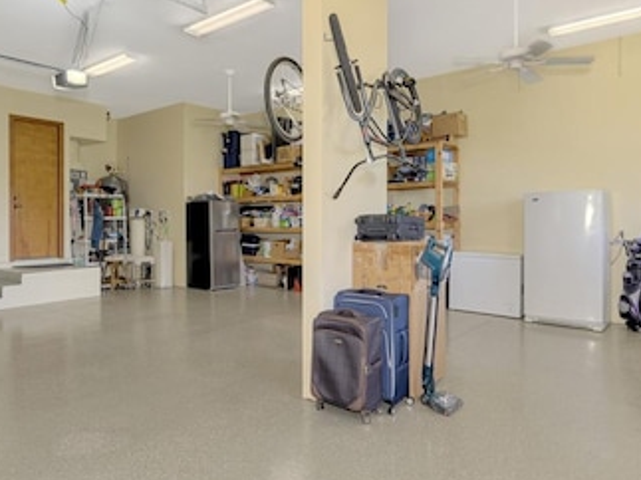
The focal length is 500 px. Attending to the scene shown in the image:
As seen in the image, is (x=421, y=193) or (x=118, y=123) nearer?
(x=421, y=193)

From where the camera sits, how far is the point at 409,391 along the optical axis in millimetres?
3414

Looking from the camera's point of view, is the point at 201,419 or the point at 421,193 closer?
the point at 201,419

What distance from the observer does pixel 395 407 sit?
3.31 m

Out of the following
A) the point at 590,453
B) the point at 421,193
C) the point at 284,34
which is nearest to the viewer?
the point at 590,453

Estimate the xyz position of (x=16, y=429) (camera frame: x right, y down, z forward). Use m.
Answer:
(-1.78, 1.09, 2.74)

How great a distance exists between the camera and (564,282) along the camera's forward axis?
229 inches

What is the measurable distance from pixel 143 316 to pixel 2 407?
9.88ft

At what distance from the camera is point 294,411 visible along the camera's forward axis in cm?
317

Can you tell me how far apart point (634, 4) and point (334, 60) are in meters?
3.42

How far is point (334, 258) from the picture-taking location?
11.3 feet

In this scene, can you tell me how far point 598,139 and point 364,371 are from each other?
15.3 feet

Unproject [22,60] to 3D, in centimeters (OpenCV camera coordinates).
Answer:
(-380, -229, 572)

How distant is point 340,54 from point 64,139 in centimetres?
641

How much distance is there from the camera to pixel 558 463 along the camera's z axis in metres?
2.70

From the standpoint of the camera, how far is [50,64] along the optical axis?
19.6 ft

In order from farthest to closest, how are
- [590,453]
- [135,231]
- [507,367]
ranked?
[135,231]
[507,367]
[590,453]

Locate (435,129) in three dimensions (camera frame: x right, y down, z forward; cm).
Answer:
(149, -152, 690)

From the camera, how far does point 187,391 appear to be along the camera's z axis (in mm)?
3441

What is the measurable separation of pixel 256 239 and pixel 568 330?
520 centimetres

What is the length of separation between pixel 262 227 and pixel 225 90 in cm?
252

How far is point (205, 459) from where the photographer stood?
251 centimetres

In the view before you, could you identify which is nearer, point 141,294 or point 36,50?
point 36,50
